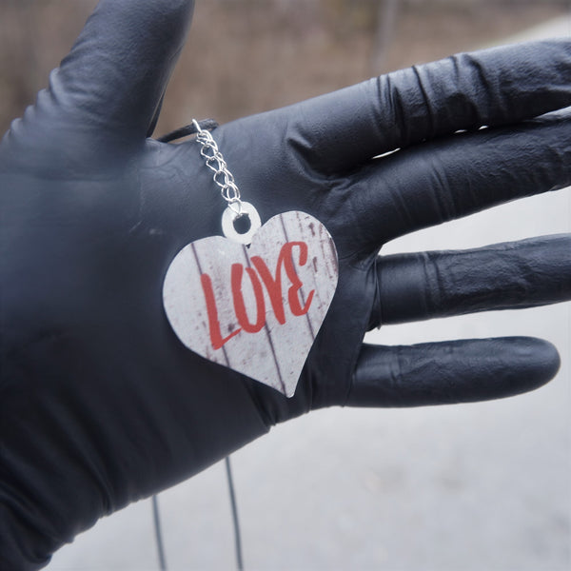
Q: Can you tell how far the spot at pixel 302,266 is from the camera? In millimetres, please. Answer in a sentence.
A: It's about 250 millimetres away.
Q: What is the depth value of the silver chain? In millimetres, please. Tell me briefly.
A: 252 millimetres or so.
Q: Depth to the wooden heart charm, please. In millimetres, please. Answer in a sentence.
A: The depth is 247 millimetres.
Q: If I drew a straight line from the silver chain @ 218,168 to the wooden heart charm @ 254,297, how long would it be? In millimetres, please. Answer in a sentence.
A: It comes to 38 millimetres.
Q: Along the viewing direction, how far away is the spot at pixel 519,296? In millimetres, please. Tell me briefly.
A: Depth: 266 millimetres.
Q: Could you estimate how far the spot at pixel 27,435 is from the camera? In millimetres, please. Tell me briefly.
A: Depth: 243 millimetres.
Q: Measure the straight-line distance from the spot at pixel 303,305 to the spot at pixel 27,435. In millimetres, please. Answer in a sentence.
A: I'd say 83 millimetres.
